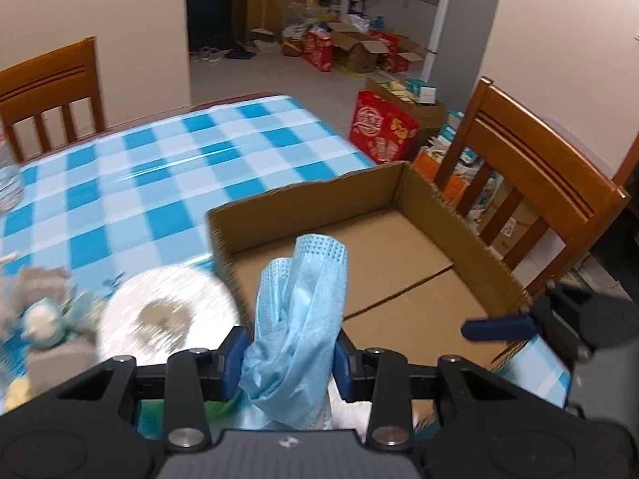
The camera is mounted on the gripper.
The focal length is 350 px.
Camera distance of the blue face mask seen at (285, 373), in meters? 0.123 m
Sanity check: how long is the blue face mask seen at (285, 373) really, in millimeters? 82 mm
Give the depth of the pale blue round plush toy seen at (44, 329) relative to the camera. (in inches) 10.3 in
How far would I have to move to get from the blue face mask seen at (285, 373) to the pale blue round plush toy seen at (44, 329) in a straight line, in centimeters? 26.9 cm
